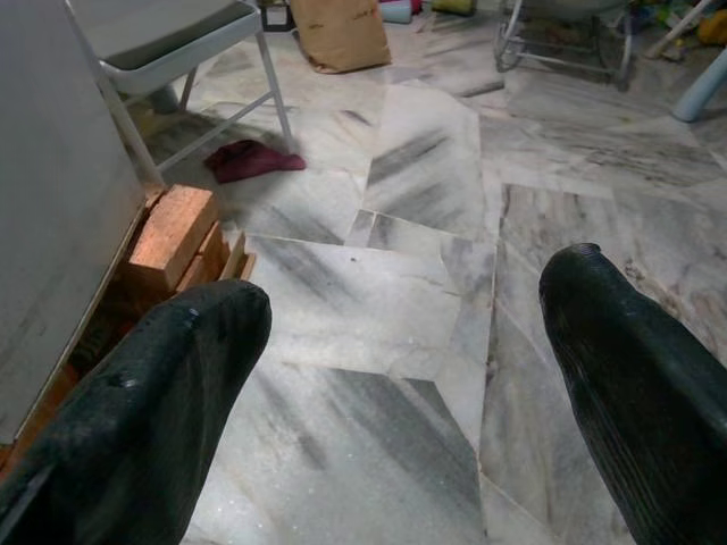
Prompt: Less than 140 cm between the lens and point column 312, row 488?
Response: Yes

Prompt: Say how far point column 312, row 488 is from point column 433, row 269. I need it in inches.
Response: ~20.6 in

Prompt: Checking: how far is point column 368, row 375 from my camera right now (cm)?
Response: Its depth is about 88.4 cm.

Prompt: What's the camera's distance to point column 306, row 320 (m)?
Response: It's about 0.949 m away.

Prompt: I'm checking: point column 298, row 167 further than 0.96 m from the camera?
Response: Yes

